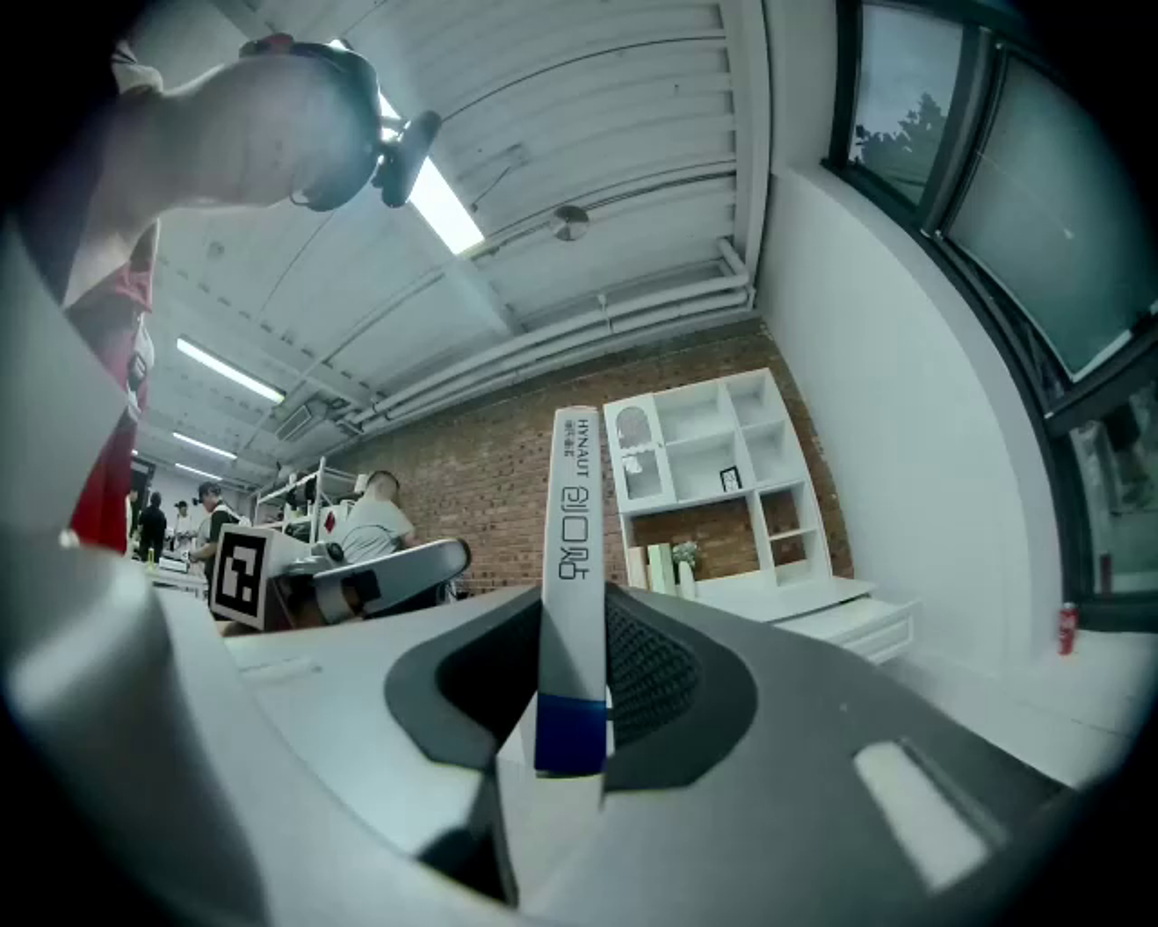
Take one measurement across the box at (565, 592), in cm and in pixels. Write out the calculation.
Physical size ≈ 2.3 cm
Edges: (541, 592), (603, 592)
Apparent size = 603 - 541 = 62 px
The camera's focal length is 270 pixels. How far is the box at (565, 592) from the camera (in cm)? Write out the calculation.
Distance = focal length * physical size / apparent size = 270 * 2.3 / 62 = 10.0 cm
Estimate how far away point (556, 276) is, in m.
1.794
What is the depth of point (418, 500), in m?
2.364
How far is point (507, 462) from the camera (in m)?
2.139
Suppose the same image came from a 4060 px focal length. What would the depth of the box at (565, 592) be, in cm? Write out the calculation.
Distance = focal length * physical size / apparent size = 4060 * 2.3 / 62 = 150.6 cm
